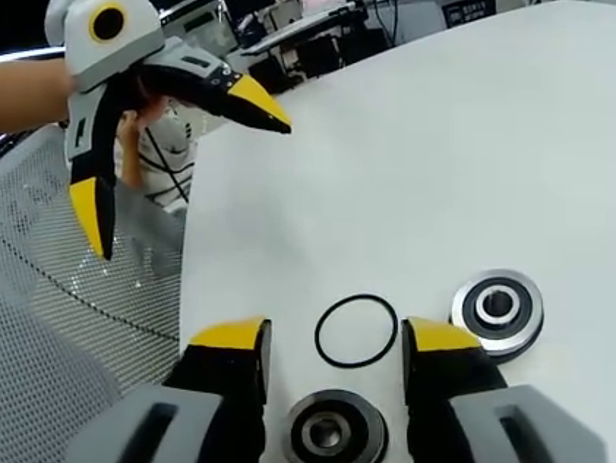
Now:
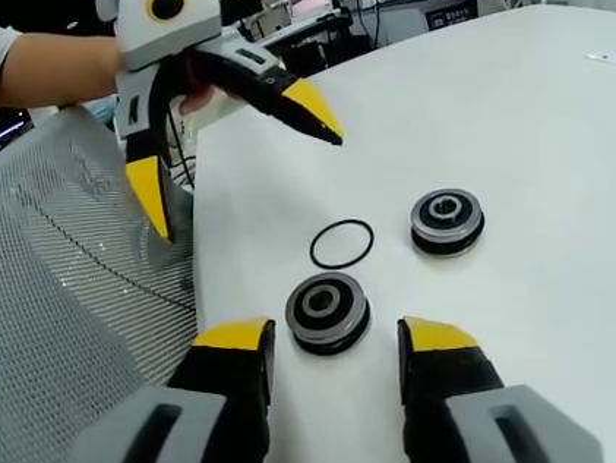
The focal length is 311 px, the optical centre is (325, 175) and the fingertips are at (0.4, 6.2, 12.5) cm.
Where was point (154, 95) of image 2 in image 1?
[99, 116]
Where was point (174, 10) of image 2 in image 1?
[115, 30]
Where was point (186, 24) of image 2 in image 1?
[128, 41]
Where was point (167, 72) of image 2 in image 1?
[114, 90]
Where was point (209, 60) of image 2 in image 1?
[157, 72]
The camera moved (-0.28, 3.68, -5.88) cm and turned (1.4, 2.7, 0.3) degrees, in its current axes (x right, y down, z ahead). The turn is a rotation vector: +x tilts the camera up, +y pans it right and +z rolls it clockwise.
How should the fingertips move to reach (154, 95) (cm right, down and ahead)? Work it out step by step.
In image 1: (99, 116)
Lens distortion: too large to triangulate
Depth by eye ~ 17.7 cm
Right of the camera ~ -11.2 cm
Down from the camera ~ -5.2 cm
Offset = (right, down, depth) - fingertips = (-11.2, -5.2, 17.7) - (0.4, 6.2, 12.5) = (-11.6, -11.4, 5.2) cm
Between the fingers? no
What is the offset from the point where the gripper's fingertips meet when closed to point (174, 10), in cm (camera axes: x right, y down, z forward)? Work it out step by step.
In image 1: (115, 30)
Lens distortion: too large to triangulate
Depth by eye ~ 16.3 cm
Right of the camera ~ -9.7 cm
Down from the camera ~ -10.6 cm
Offset = (right, down, depth) - fingertips = (-9.7, -10.6, 16.3) - (0.4, 6.2, 12.5) = (-10.1, -16.8, 3.8) cm
Between the fingers? no
